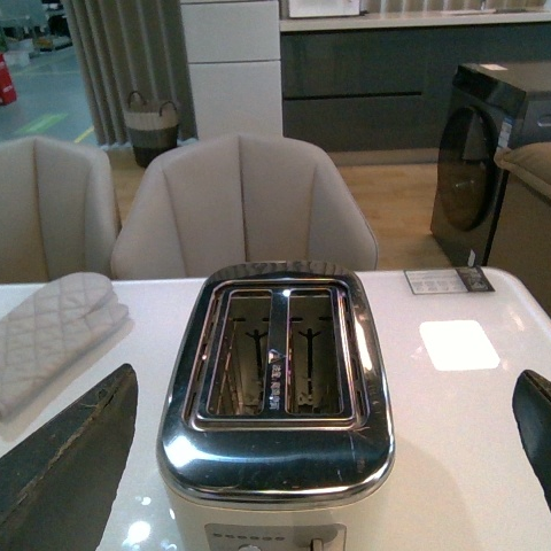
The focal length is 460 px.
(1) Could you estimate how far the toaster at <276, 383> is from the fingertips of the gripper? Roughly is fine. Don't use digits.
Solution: Twenty-three centimetres.
